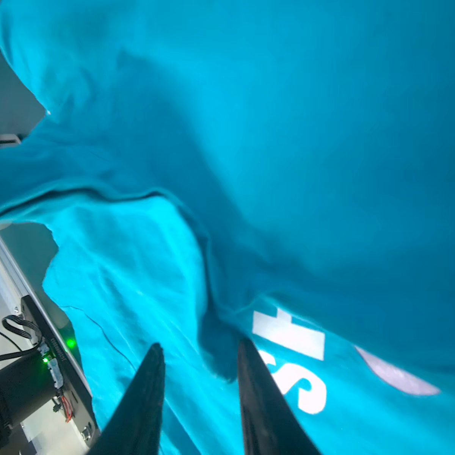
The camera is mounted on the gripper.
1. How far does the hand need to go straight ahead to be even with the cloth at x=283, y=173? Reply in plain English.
Around 1.0 inches to go.
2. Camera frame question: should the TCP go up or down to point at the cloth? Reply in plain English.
Go up.
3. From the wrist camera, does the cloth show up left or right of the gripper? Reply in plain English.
Pretty sure it's right.
